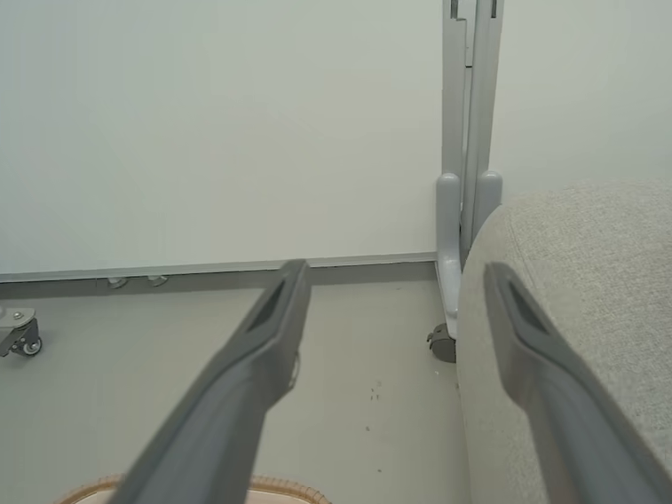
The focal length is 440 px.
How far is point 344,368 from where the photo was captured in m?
0.727

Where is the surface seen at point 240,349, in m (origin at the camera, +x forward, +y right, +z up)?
(0.085, -0.018, -0.019)

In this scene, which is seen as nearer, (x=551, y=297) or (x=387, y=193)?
(x=551, y=297)

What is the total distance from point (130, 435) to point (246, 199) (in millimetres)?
422

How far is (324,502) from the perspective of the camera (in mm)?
391

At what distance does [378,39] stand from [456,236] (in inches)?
13.82

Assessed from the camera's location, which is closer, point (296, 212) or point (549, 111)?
point (549, 111)

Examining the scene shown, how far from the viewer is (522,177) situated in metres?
0.713

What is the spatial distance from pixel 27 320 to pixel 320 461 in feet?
1.999

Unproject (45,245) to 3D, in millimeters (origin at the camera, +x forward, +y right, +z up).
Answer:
(892, -562, 13)

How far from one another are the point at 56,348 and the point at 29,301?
0.689ft

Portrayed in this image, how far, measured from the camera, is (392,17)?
0.611m

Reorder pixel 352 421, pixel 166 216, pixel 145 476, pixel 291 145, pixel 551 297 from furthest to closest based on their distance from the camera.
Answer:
1. pixel 166 216
2. pixel 291 145
3. pixel 352 421
4. pixel 551 297
5. pixel 145 476

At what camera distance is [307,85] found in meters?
0.675

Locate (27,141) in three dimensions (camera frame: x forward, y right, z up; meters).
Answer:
(0.774, -0.514, 0.185)

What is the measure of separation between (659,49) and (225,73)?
64.0 centimetres

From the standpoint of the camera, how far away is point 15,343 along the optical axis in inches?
32.31

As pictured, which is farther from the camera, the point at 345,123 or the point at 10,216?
the point at 10,216

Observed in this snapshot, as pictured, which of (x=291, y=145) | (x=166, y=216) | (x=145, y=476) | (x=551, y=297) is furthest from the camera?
(x=166, y=216)

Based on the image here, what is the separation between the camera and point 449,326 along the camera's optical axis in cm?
68.5

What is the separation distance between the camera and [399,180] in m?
0.743

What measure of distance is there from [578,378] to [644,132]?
768 mm

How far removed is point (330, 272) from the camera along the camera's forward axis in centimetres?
95.0
